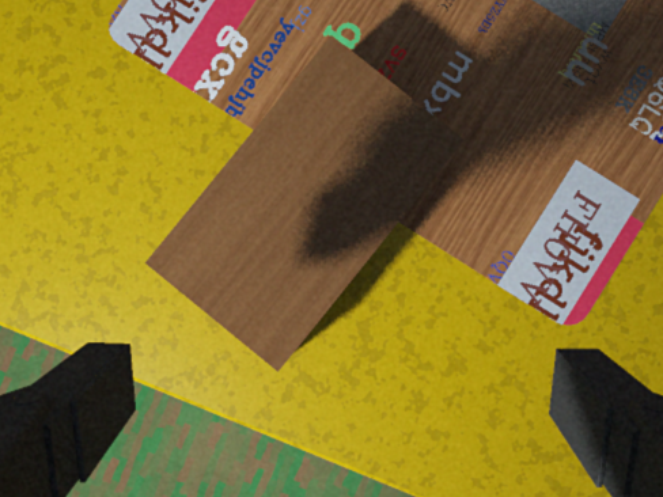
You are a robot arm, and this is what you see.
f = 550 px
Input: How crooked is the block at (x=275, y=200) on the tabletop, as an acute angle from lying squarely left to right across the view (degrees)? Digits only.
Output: 51
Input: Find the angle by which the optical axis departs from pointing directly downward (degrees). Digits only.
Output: 3
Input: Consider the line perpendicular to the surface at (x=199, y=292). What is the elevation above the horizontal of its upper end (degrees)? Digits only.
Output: 90
